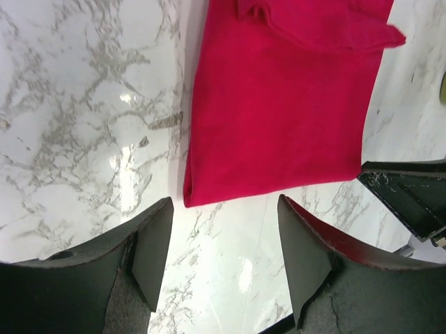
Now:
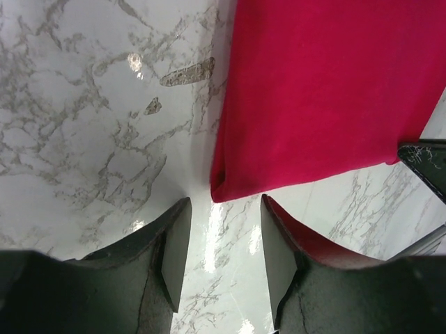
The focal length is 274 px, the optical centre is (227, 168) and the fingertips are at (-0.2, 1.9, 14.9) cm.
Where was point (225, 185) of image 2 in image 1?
[193, 196]
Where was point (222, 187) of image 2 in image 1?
[191, 197]
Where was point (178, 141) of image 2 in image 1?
[159, 165]
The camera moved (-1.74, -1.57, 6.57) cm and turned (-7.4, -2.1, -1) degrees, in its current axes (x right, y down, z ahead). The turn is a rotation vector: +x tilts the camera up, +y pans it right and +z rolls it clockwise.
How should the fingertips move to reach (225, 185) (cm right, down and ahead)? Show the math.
Match in image 1: (193, 196)
Lens distortion: small
Without the rotation = (193, 196) rotated by (7.4, 2.1, 1) degrees = (203, 160)
Parallax in y = 160 - 185 = -25 px
Pixels from centre = 160 - 168 = -8 px
Depth = (focal length * move down - pixels from centre * move ahead) / parallax = (274 * (-1.57) - (-8) * 6.57) / (-25) = (-430.18 - (-52.56)) / (-25) = -377.62 / (-25) = 15.1 cm
Right of the camera = (x - centre x) * depth / focal length = (225 - 227) * 15.1 / 274 = -0.1 cm
Down from the camera = (y - centre y) * depth / focal length = (185 - 168) * 15.1 / 274 = 0.9 cm
From the fingertips = (right, down, depth) - fingertips = (-0.1, 0.9, 15.1) - (-0.2, 1.9, 14.9) = (0.1, -1.0, 0.2) cm
Between the fingers? maybe
